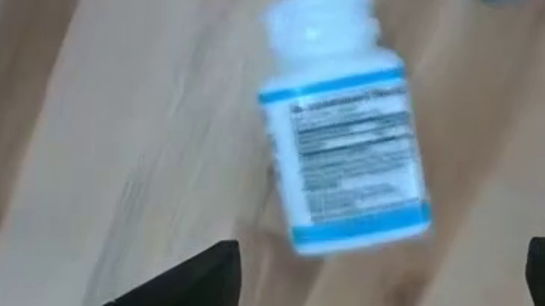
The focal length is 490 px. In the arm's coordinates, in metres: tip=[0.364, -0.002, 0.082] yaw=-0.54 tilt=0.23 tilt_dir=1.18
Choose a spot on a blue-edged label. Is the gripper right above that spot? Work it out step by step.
Blue-edged label: pixel (343, 159)
Where the gripper would land: (376, 218)
Gap right in the picture ≈ -0.011 m
Gap up in the picture ≈ 0.019 m
Picture right, in the arm's axes = (cos(yaw), sin(yaw)) = (cos(-0.54), sin(-0.54)) = (0.858, -0.514)
Picture up, in the arm's axes = (-sin(yaw), cos(yaw)) = (0.514, 0.858)
Move = gap right * picture right + gap up * picture up = -0.011 * (0.858, -0.514) + 0.019 * (0.514, 0.858) = (0.000, 0.022) m
New position = tip + move = (0.364, -0.002) + (0.000, 0.022) = (0.364, 0.020) m
Distance to move = sqrt(0.000^2 + 0.022^2) = 0.022 m
Lined up (within 0.02 m)? 0.022 >= 0.02, so no
